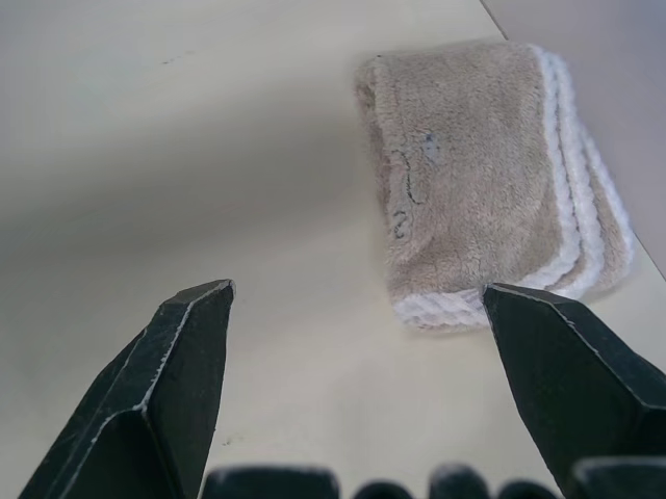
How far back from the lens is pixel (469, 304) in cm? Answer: 20.7 cm
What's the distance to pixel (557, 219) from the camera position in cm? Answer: 21.5 cm
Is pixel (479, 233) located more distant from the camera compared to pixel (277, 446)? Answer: yes
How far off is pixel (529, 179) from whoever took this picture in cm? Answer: 21.6 cm
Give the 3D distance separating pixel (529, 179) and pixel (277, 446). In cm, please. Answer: 18.2 cm
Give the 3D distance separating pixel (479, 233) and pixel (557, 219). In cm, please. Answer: 4.4 cm
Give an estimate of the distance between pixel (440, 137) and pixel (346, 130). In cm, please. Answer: 5.2 cm
